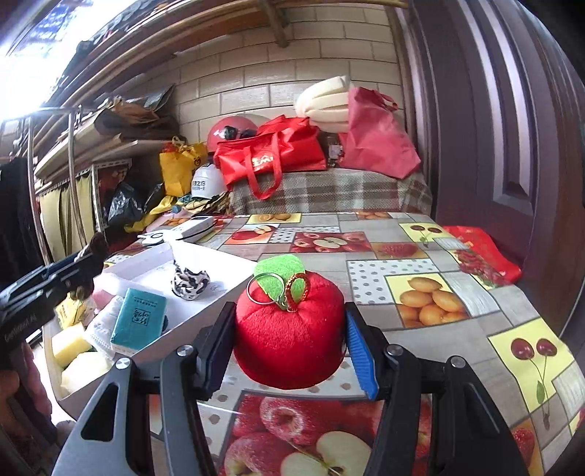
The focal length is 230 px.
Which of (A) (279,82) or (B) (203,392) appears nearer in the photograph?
(B) (203,392)

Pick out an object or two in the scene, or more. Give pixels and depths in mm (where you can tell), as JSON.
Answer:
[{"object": "black-and-white scrunchie", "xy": [190, 280], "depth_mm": 287}, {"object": "white tray", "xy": [219, 300]}, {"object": "dark door", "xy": [512, 147]}, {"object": "teal tissue pack", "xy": [139, 322], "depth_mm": 181}, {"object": "red plush apple", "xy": [289, 344], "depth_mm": 95}]

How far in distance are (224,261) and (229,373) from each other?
0.183m

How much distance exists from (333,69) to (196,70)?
2.551 ft

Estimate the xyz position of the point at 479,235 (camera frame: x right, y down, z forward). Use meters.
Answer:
(0.655, -0.046, 0.578)

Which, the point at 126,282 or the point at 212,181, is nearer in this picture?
the point at 126,282

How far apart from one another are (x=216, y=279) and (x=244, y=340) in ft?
0.855

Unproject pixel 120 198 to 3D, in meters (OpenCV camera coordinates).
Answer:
(-0.861, -0.253, 0.889)

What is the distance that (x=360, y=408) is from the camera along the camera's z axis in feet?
0.463

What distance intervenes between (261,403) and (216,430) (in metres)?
0.045

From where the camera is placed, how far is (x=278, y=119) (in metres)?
0.775

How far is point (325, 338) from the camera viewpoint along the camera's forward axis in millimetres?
97

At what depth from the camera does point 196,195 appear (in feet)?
3.104

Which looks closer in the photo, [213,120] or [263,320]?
[263,320]

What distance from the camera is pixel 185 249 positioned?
39.1 centimetres

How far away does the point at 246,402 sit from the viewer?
0.508 ft

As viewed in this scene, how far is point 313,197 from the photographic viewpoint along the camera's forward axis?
2.570ft

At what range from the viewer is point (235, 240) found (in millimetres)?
529
